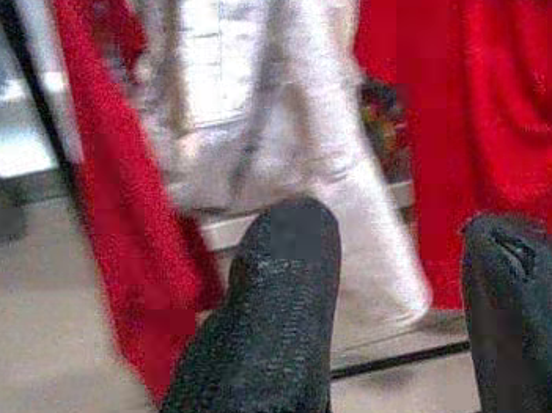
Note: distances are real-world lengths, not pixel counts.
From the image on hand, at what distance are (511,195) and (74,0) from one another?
1.703 ft

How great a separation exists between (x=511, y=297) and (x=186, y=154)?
48.3cm

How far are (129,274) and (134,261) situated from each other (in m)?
0.012

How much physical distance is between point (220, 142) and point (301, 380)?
50.3 centimetres

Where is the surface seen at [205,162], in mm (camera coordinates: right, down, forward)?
(-61, -38, 566)

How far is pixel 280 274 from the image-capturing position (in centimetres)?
7.3

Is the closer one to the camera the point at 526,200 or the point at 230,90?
the point at 230,90

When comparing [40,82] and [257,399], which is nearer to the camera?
[257,399]

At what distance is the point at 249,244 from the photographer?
0.258 feet

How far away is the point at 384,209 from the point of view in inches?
23.86

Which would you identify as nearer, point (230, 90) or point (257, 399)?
point (257, 399)

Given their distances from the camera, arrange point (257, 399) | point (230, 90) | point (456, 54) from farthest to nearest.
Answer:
1. point (456, 54)
2. point (230, 90)
3. point (257, 399)

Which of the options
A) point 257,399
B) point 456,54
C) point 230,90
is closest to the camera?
point 257,399

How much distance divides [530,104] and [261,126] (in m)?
0.320

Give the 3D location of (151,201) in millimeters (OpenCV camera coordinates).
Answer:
(-95, -4, 510)

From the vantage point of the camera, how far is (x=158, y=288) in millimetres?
553

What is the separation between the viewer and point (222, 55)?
1.680 ft

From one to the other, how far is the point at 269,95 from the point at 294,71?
0.040m

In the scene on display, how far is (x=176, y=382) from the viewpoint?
2.65 inches

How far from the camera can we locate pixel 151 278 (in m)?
0.553

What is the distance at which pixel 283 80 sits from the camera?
1.768 ft

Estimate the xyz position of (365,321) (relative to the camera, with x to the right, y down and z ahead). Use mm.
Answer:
(98, 126, 693)

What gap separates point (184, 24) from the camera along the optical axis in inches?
19.66
